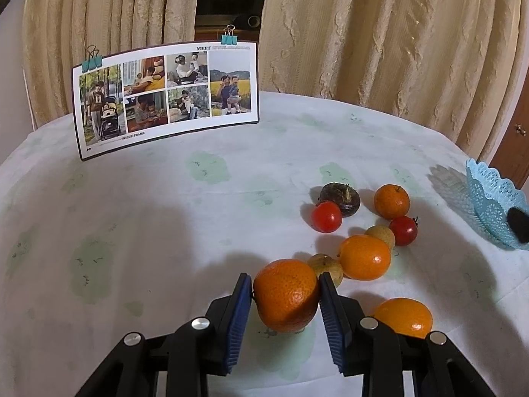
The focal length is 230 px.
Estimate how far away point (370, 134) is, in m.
0.412
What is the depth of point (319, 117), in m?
0.427
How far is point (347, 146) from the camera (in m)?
0.351
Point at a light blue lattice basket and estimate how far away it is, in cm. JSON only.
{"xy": [484, 195], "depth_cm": 23.1}
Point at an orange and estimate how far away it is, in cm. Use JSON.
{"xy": [286, 288], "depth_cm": 10.5}
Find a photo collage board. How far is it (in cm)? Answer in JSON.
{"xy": [148, 94], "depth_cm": 25.5}
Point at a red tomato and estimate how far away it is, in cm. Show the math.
Position in the image: (326, 214)
Edge pixels: (324, 201), (329, 232)
Size in the image = sqrt((329 - 324)^2 + (232 - 201)^2) = 31 px
Actual size ≈ 2.7 cm
Distance from the camera = focal length * actual size / size in the image = 230 * 2.7 / 31 = 20.0 cm
